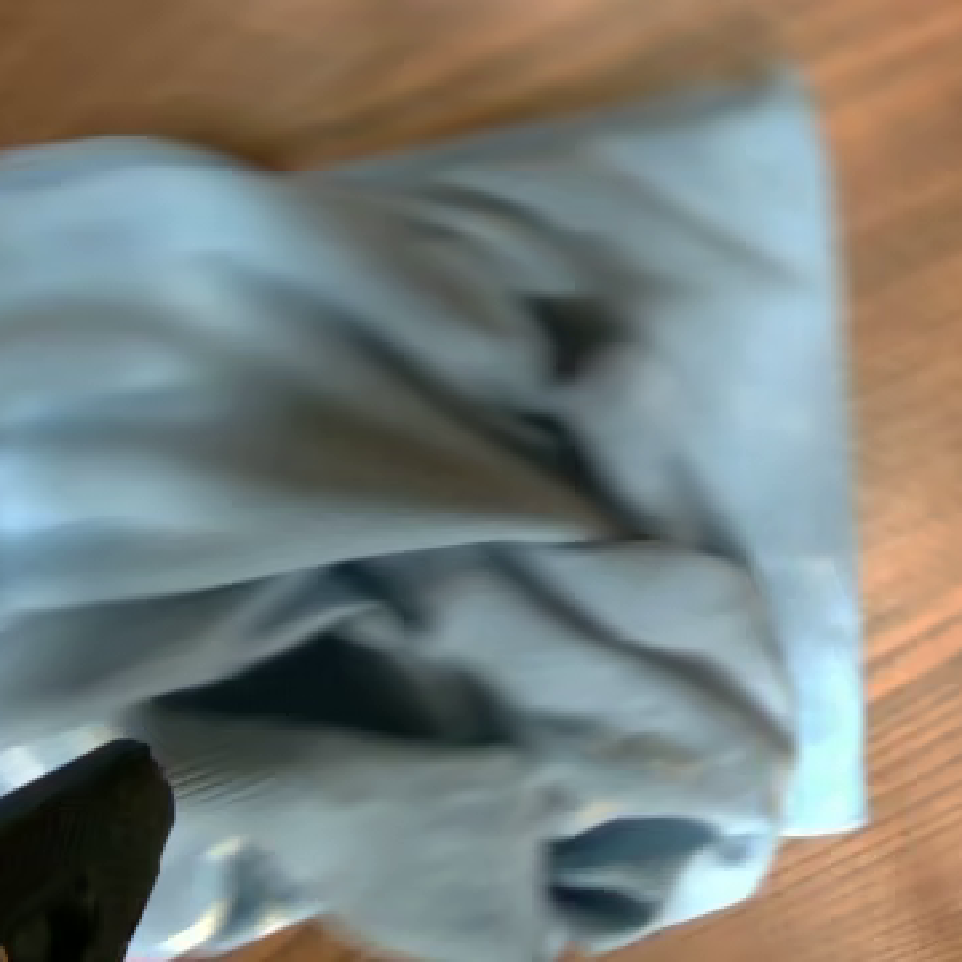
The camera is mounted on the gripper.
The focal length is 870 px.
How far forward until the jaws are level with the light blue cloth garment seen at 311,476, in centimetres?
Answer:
4.6 centimetres
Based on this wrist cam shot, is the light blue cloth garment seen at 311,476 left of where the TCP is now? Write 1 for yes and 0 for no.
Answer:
1
